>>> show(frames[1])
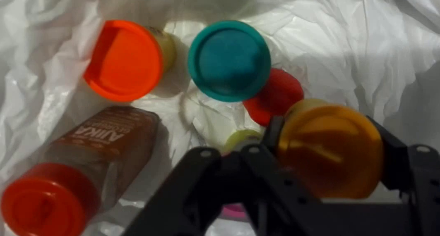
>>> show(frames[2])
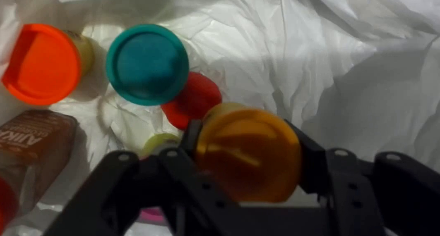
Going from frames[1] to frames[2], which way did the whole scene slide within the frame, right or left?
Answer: Left.
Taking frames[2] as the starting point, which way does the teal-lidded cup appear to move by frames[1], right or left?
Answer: Right.
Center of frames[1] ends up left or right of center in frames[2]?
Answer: Left.
